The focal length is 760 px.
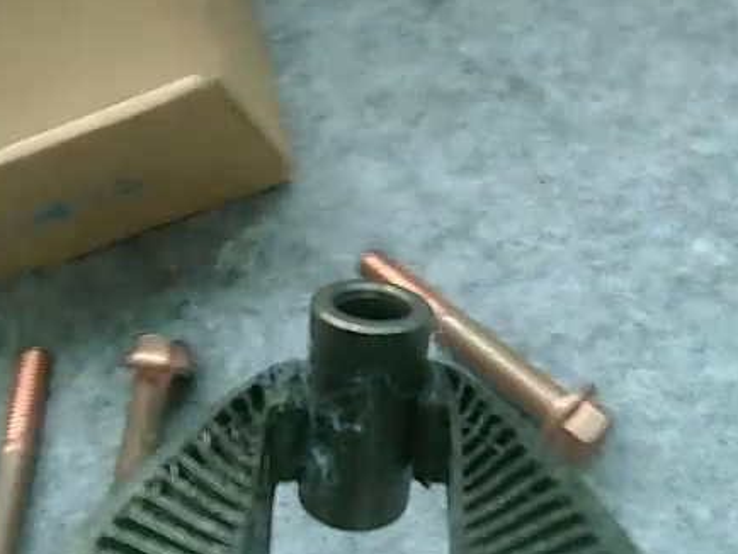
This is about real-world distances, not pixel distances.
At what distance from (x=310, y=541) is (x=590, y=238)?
10.2cm

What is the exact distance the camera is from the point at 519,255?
0.20 m

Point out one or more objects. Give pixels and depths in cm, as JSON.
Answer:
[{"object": "black sleeve", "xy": [366, 408], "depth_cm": 10.9}]

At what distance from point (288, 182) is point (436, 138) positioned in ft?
0.15

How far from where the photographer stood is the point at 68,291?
9.30 inches

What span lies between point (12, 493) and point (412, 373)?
147 millimetres

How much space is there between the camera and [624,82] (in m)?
0.20

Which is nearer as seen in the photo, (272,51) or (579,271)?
(579,271)

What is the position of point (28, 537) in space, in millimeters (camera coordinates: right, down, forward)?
(-90, 69, 213)

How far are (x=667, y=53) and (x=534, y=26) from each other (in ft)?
0.12

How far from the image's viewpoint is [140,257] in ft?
0.76

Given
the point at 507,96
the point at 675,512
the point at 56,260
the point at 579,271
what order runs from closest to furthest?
the point at 675,512, the point at 579,271, the point at 507,96, the point at 56,260

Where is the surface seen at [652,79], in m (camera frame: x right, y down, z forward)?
(0.076, -0.053, 0.201)

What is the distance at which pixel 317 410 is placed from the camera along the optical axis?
4.45 inches

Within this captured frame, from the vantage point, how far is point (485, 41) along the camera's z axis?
22.0 cm

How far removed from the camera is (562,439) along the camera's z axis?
0.17 metres

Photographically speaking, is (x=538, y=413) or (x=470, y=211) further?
(x=470, y=211)

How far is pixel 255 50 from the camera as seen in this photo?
0.23 meters
